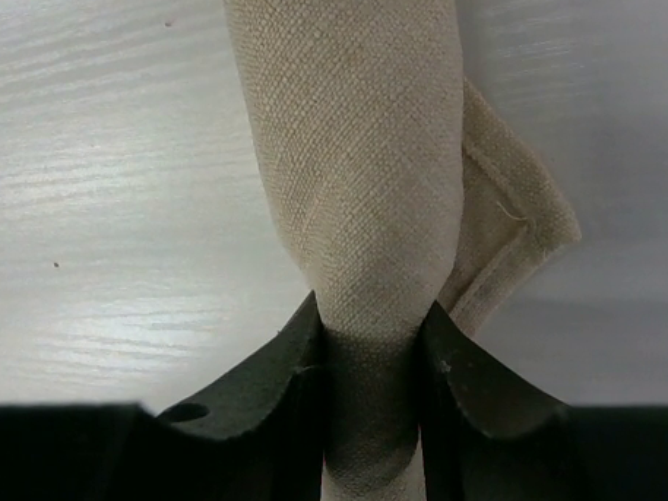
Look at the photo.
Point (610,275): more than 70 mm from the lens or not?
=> yes
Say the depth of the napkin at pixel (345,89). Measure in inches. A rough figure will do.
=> about 4 in
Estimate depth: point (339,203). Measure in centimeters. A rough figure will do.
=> about 11 cm
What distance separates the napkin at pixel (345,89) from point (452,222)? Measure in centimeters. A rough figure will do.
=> about 3 cm
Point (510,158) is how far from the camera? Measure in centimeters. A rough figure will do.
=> about 13 cm
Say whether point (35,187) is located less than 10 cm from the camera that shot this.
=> no
